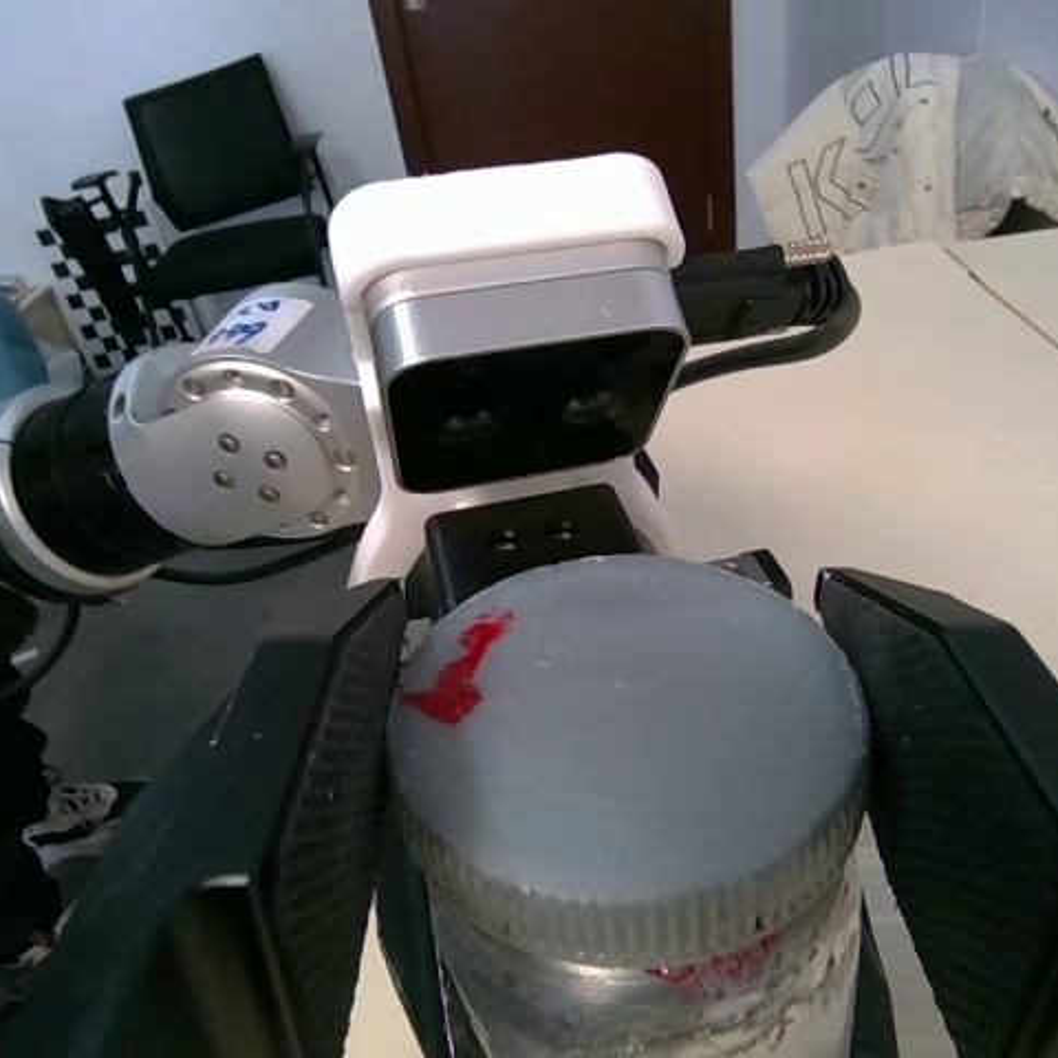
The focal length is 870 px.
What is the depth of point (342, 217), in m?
0.124
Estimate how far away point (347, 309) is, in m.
0.128
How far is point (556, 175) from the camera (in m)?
0.125
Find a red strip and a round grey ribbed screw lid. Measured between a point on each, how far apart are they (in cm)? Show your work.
Red strip: at (452, 699), depth ≈ 8.8 cm
Round grey ribbed screw lid: at (629, 737), depth ≈ 8.2 cm
Offset in the image plane ≈ 1.7 cm
Depth offset = 8.8 - 8.2 = 0.6 cm
Total distance = √(offset in the image plane² + depth offset²) = √(1.7² + 0.6²) = 1.8 cm
